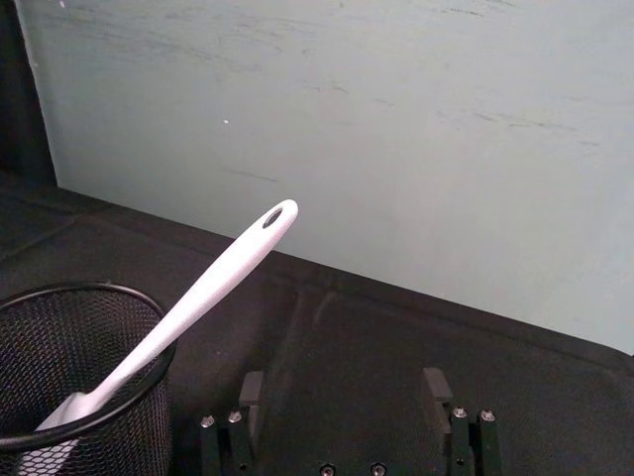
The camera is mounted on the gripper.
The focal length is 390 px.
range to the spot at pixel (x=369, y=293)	15.3 inches.
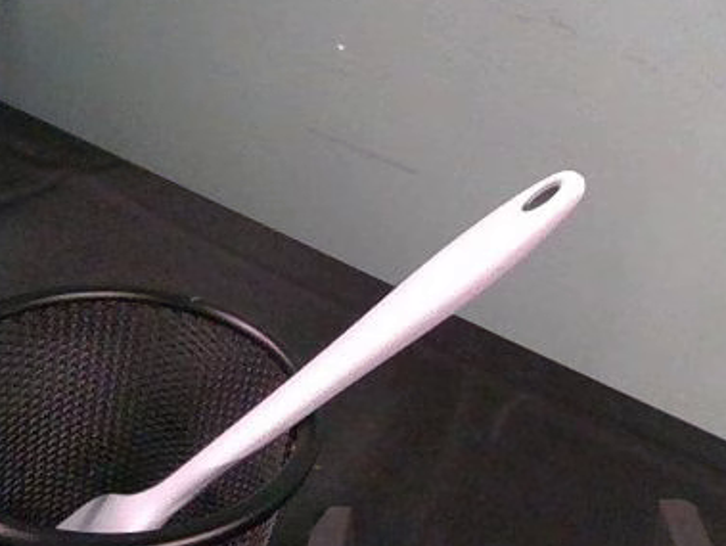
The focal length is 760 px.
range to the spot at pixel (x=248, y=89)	31.1 inches.
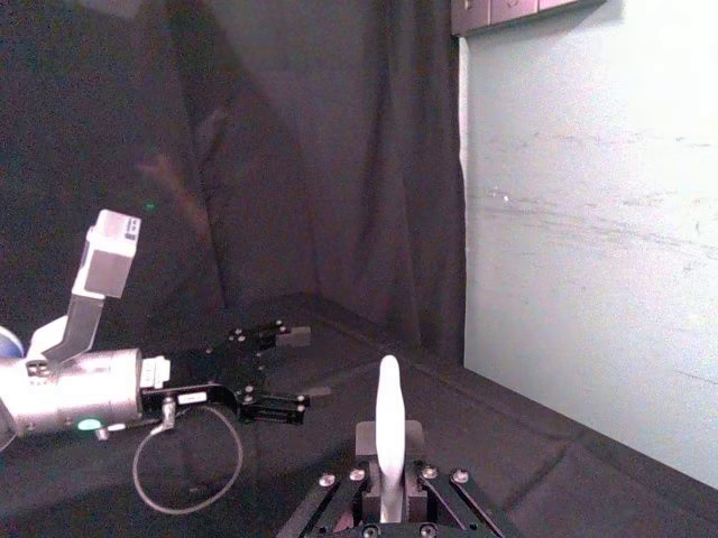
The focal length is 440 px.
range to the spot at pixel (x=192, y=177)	29.4 inches.
